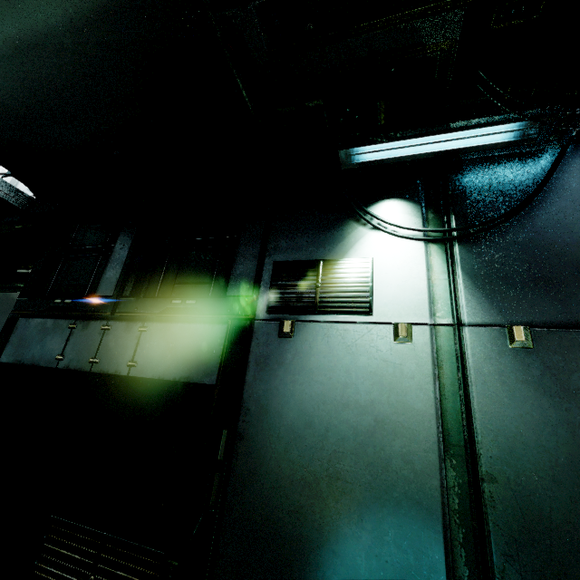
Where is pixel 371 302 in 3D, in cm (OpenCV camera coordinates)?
(71, 11, 253)

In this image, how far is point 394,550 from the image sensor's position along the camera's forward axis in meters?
1.87

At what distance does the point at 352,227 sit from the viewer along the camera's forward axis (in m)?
2.90

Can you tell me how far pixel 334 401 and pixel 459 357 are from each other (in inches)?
39.3

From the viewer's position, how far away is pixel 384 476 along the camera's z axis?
2.03 metres

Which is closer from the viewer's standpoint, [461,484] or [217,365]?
[461,484]

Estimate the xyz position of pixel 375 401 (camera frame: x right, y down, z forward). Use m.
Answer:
(0.66, 0.86, 2.23)

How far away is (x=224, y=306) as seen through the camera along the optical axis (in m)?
2.97

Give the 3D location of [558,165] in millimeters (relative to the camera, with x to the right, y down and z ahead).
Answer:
(2260, -1048, 2439)

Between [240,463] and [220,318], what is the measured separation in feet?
4.25

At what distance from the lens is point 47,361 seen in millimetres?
3395

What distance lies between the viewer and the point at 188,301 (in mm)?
3139

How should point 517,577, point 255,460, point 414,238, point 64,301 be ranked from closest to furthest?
point 517,577 < point 255,460 < point 414,238 < point 64,301

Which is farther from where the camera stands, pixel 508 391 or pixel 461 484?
pixel 508 391

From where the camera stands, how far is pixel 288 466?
87.9 inches

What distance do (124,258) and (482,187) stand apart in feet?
13.3

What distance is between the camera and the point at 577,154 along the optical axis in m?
2.53

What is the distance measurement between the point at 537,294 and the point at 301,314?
1849 millimetres

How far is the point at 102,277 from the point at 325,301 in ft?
9.52

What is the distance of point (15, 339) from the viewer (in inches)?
146

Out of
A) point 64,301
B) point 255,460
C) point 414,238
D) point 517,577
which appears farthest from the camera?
point 64,301

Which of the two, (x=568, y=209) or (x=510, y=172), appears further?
(x=510, y=172)

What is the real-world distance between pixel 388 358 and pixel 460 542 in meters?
1.17
